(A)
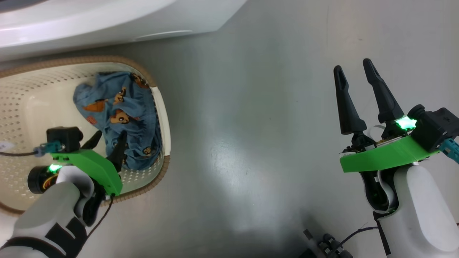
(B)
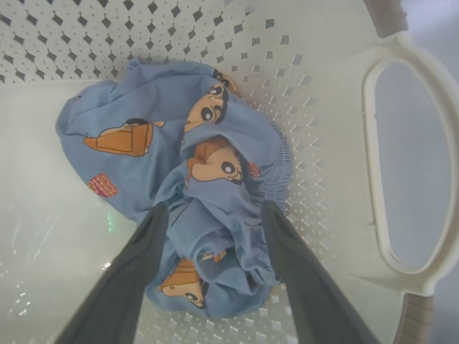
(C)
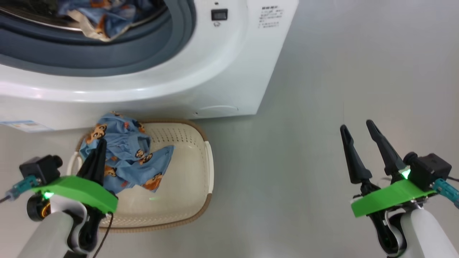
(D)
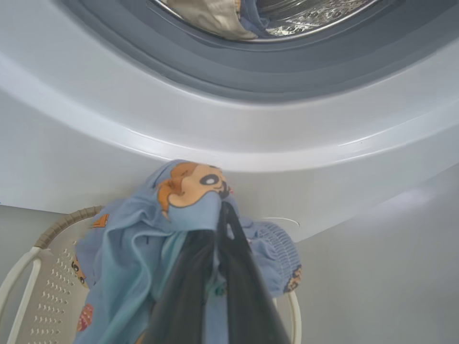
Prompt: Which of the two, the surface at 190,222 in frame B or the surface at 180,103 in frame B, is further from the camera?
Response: surface at 180,103 in frame B

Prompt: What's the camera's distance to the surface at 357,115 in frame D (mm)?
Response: 210

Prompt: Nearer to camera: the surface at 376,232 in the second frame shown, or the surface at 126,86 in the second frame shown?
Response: surface at 376,232 in the second frame shown

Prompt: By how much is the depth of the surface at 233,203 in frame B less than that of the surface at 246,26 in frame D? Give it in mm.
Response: 88

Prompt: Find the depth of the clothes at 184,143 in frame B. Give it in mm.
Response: 131

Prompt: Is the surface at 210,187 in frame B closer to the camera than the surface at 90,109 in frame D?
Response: Yes.

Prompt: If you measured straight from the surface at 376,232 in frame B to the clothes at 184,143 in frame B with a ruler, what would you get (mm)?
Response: 106

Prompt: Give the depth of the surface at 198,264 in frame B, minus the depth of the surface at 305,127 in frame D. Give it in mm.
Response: -101

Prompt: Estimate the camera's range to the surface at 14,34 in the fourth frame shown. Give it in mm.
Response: 135

